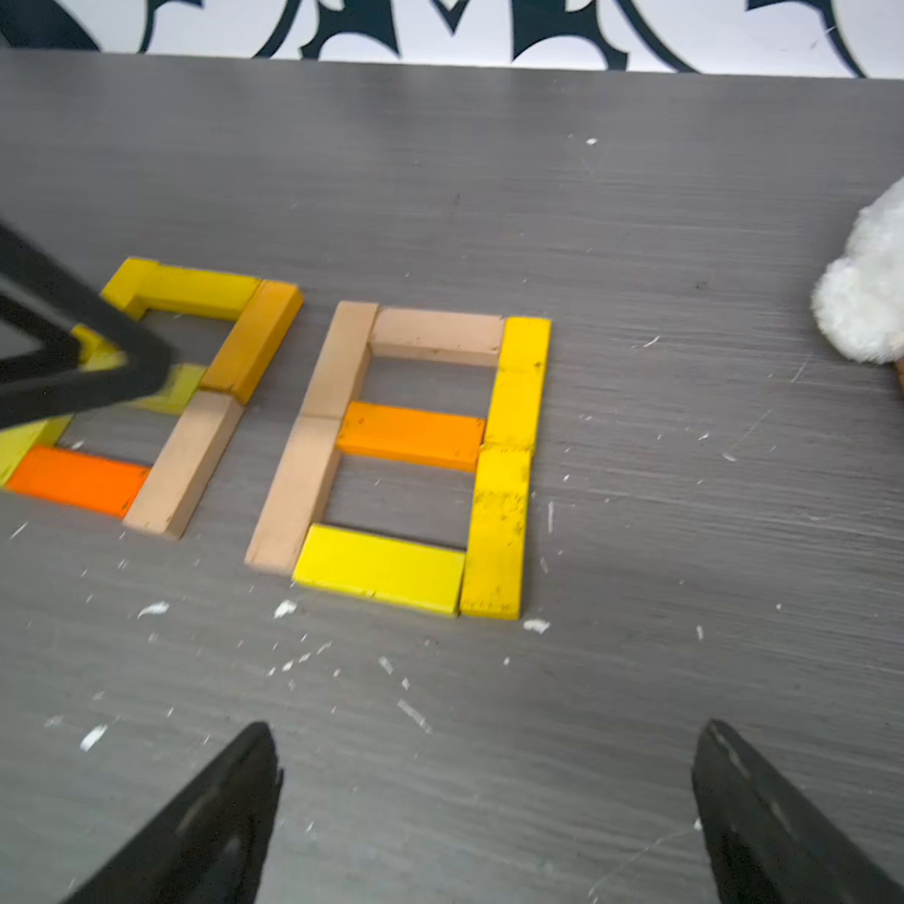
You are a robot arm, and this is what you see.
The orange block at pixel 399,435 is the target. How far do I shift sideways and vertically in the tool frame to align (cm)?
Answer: 6.2 centimeters left and 3.5 centimeters down
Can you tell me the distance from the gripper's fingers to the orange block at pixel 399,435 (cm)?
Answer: 22.2 centimeters
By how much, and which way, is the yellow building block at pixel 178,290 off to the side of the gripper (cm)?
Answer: 23.8 centimeters left
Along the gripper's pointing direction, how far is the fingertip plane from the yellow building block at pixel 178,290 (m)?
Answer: 0.316 meters
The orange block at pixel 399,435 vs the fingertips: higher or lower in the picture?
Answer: higher
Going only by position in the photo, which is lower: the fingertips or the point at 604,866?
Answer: the point at 604,866
